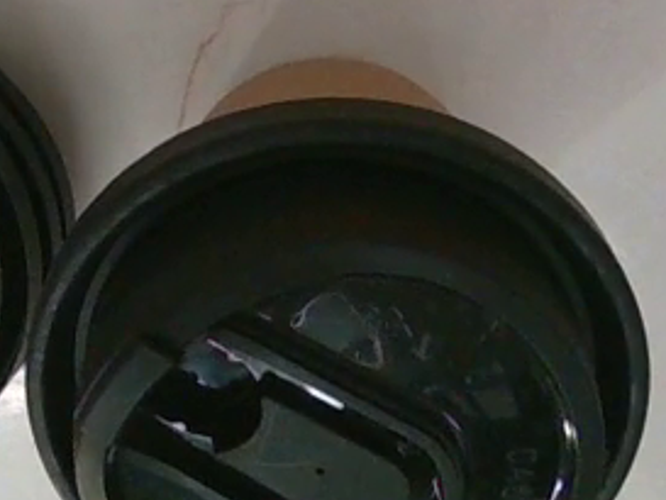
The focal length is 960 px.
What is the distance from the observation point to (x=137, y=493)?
0.13 m

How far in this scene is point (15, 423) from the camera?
24.9 cm

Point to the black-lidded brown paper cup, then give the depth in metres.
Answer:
(335, 371), 0.120 metres

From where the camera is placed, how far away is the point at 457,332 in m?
0.12

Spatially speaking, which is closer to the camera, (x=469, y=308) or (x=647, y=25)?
(x=469, y=308)

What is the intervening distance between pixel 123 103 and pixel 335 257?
11.6cm

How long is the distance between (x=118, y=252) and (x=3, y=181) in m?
0.06

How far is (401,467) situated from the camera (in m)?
0.13

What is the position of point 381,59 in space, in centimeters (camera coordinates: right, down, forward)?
(1.0, -4.2, 21.0)

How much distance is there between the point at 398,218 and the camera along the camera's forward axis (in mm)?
116

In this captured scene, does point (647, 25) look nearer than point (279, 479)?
No

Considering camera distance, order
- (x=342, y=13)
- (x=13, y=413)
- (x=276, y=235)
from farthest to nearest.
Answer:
1. (x=13, y=413)
2. (x=342, y=13)
3. (x=276, y=235)

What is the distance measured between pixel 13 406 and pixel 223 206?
15.3cm

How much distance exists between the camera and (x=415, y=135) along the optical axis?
120mm

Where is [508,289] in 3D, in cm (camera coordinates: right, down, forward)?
(2.1, 0.5, 11.6)

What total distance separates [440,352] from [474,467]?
18mm

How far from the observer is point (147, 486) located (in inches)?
4.97

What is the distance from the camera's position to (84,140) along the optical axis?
0.711ft
